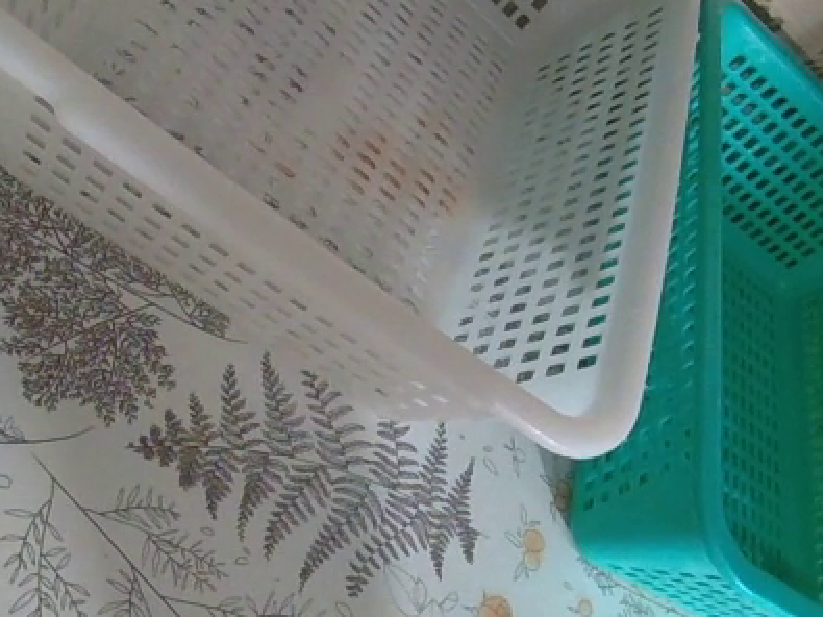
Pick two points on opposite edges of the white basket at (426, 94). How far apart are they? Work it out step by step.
Actual span ≈ 25.9 cm
Edge pixels: (21, 177), (676, 177)
Span in the image = 676 - 21 = 655 px
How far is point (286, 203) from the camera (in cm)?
35.3
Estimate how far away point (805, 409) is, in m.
0.547
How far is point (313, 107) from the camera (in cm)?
38.1
